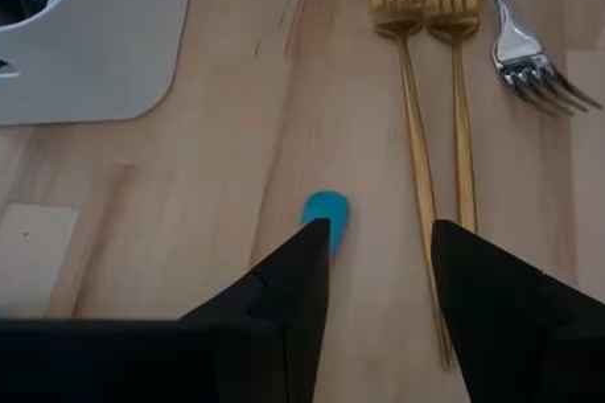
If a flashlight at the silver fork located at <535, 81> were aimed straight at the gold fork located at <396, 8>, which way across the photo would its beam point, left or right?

left

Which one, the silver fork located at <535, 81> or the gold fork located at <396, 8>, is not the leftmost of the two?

the silver fork

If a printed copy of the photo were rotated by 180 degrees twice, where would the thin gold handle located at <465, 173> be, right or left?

right

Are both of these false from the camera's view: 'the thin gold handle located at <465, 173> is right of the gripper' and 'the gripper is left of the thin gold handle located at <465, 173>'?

no

